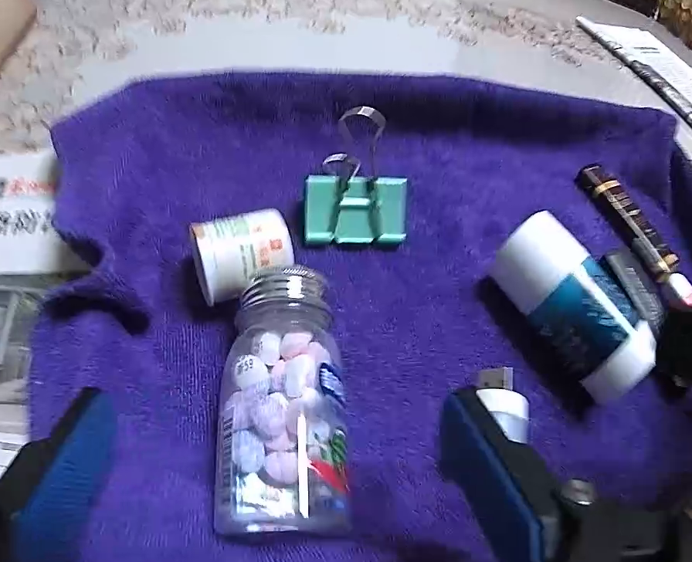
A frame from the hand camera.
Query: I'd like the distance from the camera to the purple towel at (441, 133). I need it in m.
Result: About 0.241 metres from the camera.
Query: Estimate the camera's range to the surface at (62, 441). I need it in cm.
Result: Somewhere near 7.7 centimetres.
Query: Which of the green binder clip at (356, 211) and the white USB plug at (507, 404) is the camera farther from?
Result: I'd go with the green binder clip.
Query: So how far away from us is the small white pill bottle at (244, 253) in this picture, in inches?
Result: It's roughly 6.0 inches from the lens.
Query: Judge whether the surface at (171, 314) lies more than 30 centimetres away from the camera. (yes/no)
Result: No
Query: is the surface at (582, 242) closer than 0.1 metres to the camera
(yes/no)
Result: No
